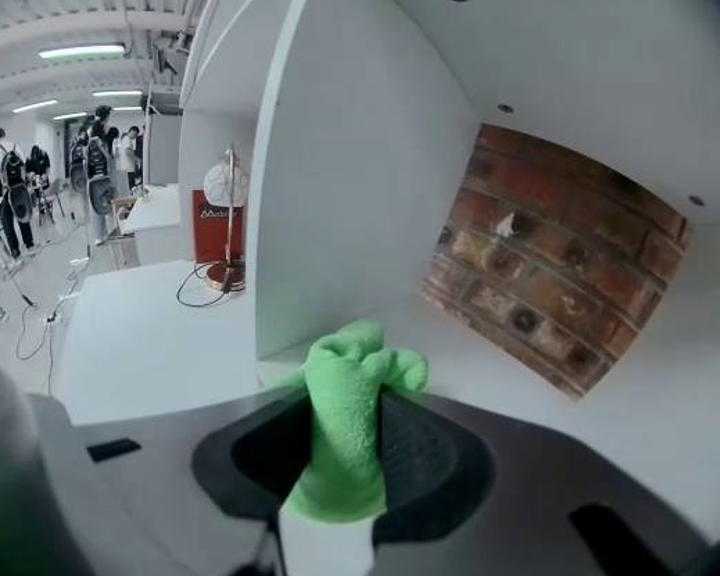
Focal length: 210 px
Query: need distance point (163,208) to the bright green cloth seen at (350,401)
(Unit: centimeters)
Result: 168.2
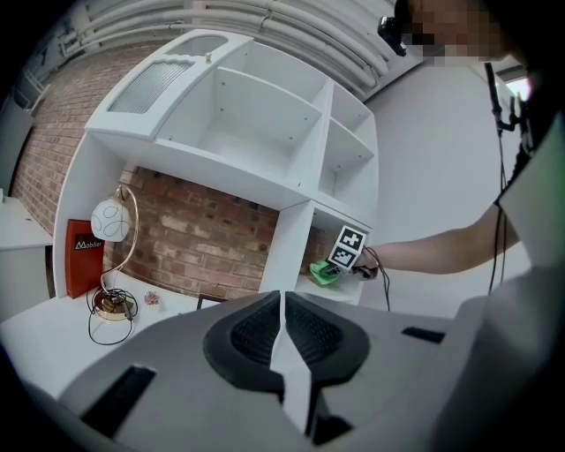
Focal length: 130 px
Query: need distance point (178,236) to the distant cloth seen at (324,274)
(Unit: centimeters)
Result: 58.5
